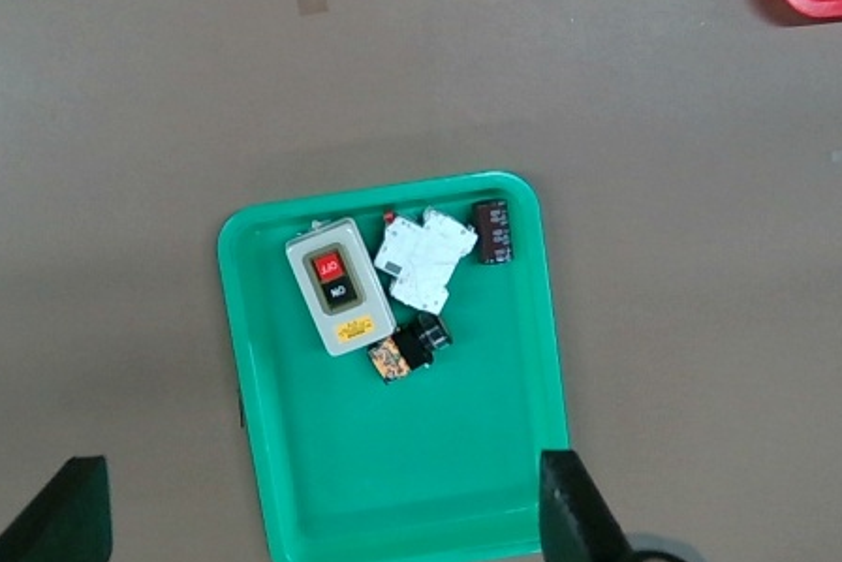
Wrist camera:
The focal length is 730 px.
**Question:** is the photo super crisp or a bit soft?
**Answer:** it's a bit soft, with the fine print hard to read.

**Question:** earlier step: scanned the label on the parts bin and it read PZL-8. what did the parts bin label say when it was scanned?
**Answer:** the parts bin label read PZL-8.

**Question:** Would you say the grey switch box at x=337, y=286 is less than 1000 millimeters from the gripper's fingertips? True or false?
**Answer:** True.

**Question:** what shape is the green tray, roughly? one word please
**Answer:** rectangular

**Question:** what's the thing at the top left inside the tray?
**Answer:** a grey on/off switch box

